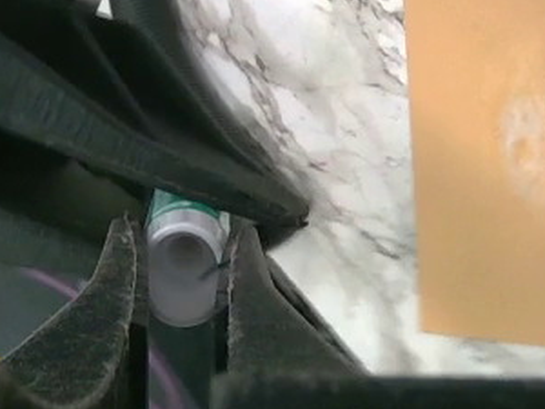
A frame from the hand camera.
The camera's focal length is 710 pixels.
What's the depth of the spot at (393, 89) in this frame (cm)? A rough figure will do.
44

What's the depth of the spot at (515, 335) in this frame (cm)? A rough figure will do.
40

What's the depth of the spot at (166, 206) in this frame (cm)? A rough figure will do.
15

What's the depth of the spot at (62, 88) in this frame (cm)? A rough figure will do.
14

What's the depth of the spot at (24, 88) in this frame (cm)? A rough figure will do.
14

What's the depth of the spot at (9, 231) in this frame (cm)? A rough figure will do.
15

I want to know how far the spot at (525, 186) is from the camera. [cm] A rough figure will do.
39

